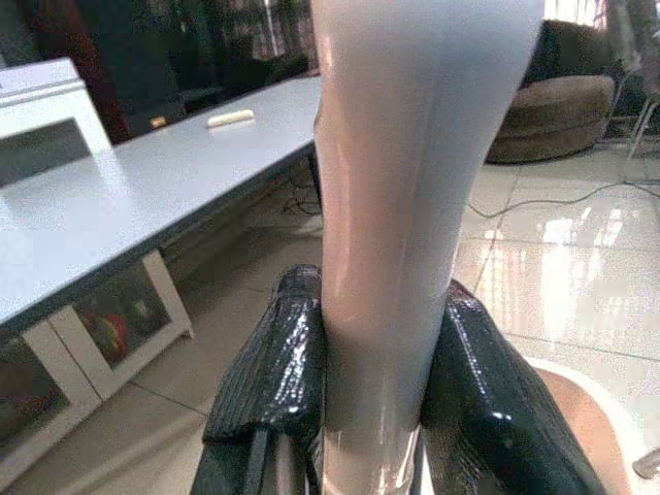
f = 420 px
Prompt: Work out which of the spot at <343, 381> and the spot at <88, 376> is closer to the camera. Tell me briefly.
Response: That would be the spot at <343, 381>.

Prompt: What's the distance from my viewpoint to the spot at <561, 350>? I need it in m. Tell me briefly.
Response: It's about 1.001 m away.

Prompt: the depth at the spot at <389, 324>? I need it in m. Tell me briefly.
Response: Depth: 0.064 m.

Prompt: quick check: the spot at <628, 449> or the spot at <434, 299> closer to cam? Tell me briefly.
Response: The spot at <434, 299>.

Prompt: Distance of the spot at <338, 448> from the lens? I need it in m. Tell me briefly.
Response: Maybe 0.080 m.

